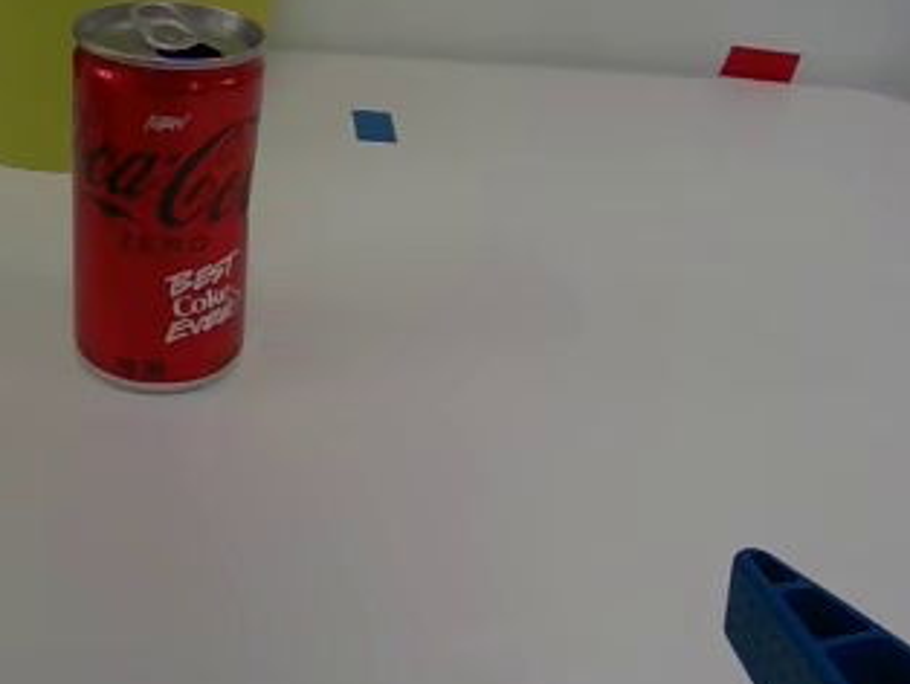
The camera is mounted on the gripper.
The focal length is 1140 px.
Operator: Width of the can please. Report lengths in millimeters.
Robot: 49
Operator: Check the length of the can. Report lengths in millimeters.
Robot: 111
